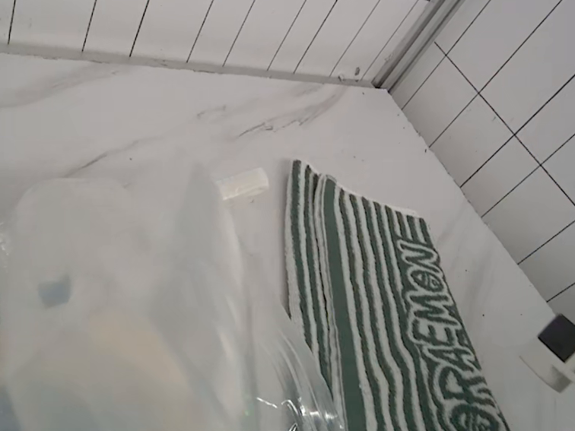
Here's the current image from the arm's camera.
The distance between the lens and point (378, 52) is 80.7 cm.
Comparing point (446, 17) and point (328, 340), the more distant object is point (446, 17).
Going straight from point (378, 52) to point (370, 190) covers 27.1 cm.
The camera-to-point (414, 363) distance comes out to 49.1 cm.
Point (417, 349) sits 50.8 cm from the camera.
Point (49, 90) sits 45.4 cm from the camera.
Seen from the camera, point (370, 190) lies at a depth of 63.7 cm.
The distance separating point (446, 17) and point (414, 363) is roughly 51.2 cm.
